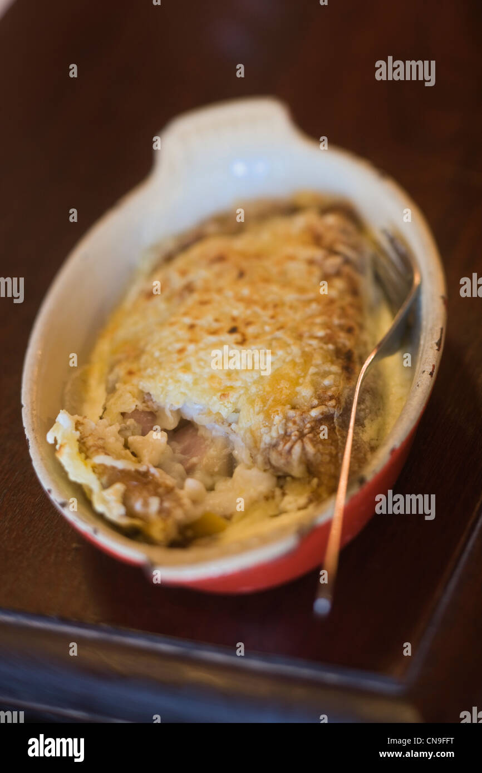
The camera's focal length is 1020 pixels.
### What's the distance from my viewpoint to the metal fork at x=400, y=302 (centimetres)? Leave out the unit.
38.5

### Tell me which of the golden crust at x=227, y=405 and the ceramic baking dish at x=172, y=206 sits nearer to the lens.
golden crust

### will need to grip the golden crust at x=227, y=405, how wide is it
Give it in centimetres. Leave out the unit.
9.9

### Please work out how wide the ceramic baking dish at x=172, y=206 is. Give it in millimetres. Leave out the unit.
155

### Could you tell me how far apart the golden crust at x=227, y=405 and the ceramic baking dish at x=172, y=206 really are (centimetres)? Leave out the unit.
11.7

